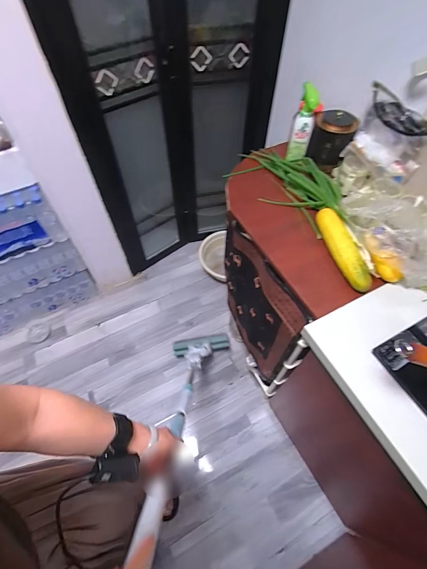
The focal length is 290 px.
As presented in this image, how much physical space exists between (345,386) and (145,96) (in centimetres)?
113.3

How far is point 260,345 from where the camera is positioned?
1058 millimetres

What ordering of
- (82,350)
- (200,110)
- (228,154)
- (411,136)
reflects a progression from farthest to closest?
1. (228,154)
2. (82,350)
3. (200,110)
4. (411,136)

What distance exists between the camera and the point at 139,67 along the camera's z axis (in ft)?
3.141

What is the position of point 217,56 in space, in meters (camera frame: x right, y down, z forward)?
(0.014, -0.828, 1.044)

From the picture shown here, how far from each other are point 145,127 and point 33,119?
40.7 centimetres

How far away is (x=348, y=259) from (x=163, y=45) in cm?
91.9

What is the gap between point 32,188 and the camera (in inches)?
41.57

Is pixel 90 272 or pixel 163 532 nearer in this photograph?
pixel 163 532

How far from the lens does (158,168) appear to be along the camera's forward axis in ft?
4.574

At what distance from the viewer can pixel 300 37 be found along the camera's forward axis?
1.232 metres

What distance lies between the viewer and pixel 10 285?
1255 mm

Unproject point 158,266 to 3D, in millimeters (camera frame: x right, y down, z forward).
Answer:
(-324, -105, 1693)

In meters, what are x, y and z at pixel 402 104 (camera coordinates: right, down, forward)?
(0.475, -0.453, 0.722)

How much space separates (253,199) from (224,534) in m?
1.196

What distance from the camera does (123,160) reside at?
1322mm

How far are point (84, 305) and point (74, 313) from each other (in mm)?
67

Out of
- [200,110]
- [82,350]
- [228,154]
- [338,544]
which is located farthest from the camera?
[228,154]

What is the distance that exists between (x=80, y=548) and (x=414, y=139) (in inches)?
44.84

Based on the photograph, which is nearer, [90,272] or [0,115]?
[0,115]

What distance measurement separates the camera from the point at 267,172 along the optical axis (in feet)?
3.229

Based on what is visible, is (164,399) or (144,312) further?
(144,312)

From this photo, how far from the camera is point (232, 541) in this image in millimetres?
1043
